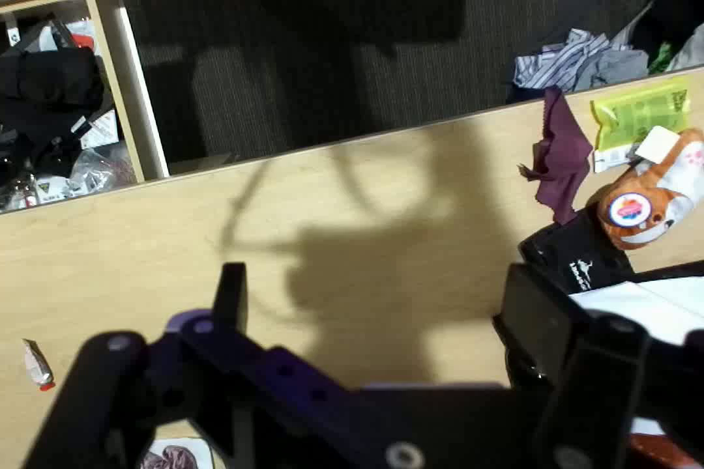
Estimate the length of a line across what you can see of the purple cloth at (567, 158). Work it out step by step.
Physical size ≈ 6.2 cm
Edge pixels: (533, 148), (588, 165)
Size in the image = √((588 − 533)² + (165 − 148)²) = 58 px
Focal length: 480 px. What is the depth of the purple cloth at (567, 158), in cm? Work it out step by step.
Distance = focal length × physical size ÷ size in the image = 480 × 6.2 ÷ 58 = 51.3 cm
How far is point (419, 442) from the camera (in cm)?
7.3
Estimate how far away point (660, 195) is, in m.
0.508
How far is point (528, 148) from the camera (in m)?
0.558
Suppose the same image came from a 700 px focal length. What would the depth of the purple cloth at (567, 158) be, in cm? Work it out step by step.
Distance = focal length × physical size ÷ size in the image = 700 × 6.2 ÷ 58 = 74.8 cm
